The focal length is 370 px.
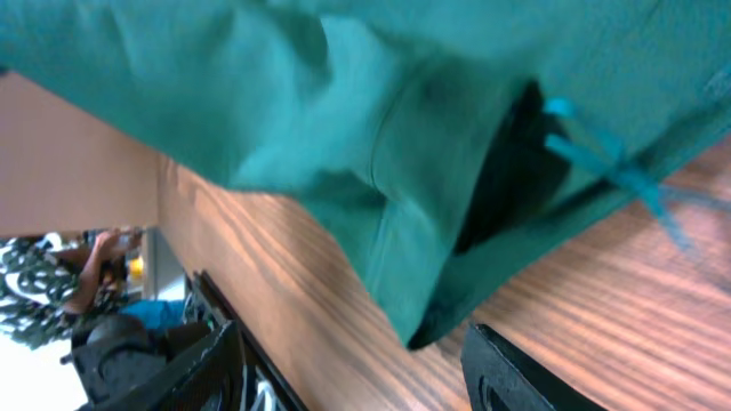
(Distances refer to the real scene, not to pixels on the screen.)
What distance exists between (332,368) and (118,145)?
2.550 ft

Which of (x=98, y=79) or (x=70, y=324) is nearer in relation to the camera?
(x=98, y=79)

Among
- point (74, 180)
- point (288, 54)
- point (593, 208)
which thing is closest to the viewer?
point (593, 208)

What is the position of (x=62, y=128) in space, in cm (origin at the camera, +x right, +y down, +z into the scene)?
(-60.9, -15.4, 74.5)

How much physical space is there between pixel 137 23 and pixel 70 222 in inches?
28.47

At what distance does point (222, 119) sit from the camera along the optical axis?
27.4cm

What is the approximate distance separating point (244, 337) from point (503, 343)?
430mm

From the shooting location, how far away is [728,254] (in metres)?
0.115

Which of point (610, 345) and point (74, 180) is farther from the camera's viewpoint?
point (74, 180)

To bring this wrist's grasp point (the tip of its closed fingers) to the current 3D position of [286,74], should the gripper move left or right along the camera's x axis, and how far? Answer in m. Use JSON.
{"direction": "left", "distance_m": 0.048}

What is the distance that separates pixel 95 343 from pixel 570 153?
45.1cm

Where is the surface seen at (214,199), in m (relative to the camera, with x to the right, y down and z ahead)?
(-0.211, -0.007, 0.528)

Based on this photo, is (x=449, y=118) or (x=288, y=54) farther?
(x=288, y=54)

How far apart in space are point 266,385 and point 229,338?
33.9 cm

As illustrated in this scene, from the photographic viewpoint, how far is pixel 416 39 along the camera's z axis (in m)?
0.199

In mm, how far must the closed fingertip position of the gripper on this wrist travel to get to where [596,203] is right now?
103

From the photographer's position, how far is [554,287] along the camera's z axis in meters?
0.158

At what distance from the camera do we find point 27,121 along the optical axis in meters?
0.708

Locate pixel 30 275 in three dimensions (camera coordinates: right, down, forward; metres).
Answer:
(-1.192, 0.257, 1.318)

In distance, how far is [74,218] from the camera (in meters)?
0.787

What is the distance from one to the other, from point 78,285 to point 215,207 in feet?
4.142

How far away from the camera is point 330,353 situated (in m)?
0.305

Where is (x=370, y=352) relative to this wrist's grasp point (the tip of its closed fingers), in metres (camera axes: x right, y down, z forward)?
(0.006, 0.070, 0.167)

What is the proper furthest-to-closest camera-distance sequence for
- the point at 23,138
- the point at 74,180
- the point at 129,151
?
1. the point at 129,151
2. the point at 74,180
3. the point at 23,138

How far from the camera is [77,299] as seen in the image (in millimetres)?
1393

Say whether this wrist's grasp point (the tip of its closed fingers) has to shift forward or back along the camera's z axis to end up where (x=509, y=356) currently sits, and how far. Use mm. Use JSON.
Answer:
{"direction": "back", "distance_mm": 22}

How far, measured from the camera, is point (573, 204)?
142 mm
